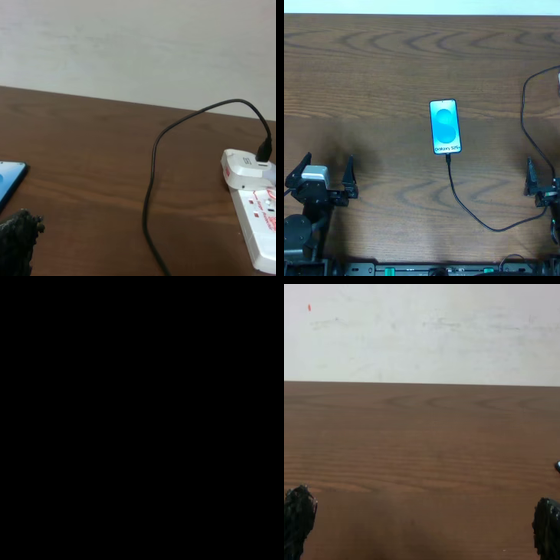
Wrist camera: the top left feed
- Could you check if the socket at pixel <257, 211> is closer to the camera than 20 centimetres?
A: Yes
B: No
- B
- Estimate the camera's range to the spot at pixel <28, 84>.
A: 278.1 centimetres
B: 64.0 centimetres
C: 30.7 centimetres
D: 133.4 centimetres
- B
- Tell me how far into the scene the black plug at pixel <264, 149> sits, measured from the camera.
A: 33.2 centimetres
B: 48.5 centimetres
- A
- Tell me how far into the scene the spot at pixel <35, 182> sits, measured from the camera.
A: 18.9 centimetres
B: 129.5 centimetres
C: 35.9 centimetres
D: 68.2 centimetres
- C
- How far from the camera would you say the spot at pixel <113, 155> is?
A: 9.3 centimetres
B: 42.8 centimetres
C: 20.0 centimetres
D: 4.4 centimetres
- B
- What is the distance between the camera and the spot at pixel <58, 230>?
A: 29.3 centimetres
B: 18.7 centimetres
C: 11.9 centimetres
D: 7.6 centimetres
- A
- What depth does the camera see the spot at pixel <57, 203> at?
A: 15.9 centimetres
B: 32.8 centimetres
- B
